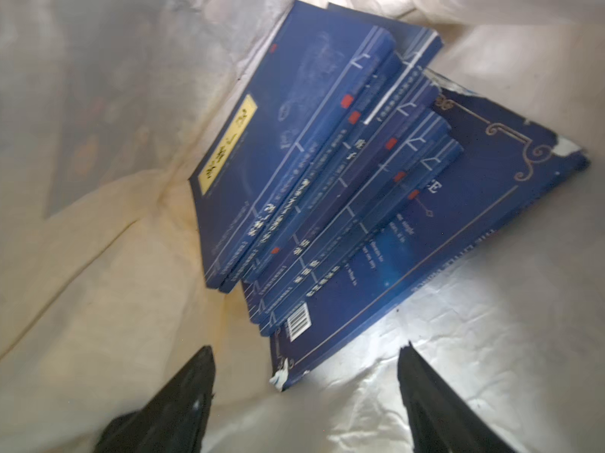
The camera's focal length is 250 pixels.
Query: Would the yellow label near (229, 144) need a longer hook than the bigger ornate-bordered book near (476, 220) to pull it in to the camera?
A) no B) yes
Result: B
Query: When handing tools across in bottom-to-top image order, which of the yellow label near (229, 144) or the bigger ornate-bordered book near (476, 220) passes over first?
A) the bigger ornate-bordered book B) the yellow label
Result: A
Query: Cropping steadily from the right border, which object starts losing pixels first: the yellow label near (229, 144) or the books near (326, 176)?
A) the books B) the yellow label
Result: A
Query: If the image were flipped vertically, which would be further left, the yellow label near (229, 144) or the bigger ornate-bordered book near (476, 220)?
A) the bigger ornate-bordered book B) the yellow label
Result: B
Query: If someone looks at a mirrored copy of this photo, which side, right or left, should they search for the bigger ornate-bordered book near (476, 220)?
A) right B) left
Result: B
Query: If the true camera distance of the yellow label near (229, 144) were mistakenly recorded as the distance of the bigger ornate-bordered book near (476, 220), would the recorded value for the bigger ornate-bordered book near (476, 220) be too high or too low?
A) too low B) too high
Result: B
